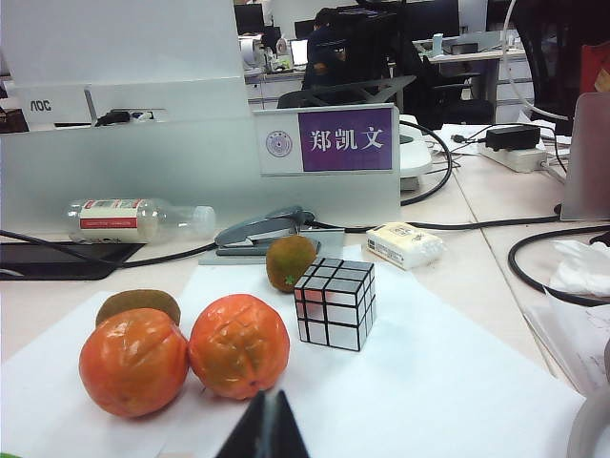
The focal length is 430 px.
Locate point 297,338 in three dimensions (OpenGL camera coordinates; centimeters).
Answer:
(-1.2, -10.1, -39.7)

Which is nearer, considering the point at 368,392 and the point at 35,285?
the point at 368,392

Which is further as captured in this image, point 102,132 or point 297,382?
point 102,132

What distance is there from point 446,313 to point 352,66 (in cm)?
120.5

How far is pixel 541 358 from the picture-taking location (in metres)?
0.346

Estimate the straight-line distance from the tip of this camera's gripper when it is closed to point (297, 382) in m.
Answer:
0.264

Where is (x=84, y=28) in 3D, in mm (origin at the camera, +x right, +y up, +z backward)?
(-386, 340, -743)

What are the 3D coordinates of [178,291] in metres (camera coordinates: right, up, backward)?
(-0.151, -0.073, -0.499)

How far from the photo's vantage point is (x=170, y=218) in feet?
2.019

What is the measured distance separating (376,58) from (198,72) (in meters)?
0.914

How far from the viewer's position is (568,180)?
0.553 meters

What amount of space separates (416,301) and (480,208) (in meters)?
0.275

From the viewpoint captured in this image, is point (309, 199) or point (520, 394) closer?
point (520, 394)

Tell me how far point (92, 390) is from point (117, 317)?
0.053 meters

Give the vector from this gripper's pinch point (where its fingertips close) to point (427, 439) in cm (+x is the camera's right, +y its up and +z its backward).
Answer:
(8.6, -10.2, -19.1)

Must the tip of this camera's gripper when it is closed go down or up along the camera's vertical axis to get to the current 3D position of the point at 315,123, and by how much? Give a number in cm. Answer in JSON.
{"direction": "up", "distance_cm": 17.2}

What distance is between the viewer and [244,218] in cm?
64.3

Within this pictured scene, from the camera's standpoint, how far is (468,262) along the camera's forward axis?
498mm

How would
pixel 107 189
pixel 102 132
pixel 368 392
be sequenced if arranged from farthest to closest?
1. pixel 107 189
2. pixel 102 132
3. pixel 368 392

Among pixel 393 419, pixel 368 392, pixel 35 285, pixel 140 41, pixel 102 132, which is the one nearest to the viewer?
pixel 393 419

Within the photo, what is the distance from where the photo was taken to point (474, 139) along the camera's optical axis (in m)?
0.982

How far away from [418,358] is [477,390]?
0.052 meters

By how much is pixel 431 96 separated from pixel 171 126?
10.080 ft

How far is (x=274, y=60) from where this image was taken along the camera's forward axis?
396.1 cm

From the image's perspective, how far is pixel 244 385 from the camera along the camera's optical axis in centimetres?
31.0

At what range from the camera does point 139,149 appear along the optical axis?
62.5 cm

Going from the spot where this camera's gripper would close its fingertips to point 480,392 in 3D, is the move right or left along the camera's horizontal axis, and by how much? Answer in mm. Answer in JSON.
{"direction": "right", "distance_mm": 133}
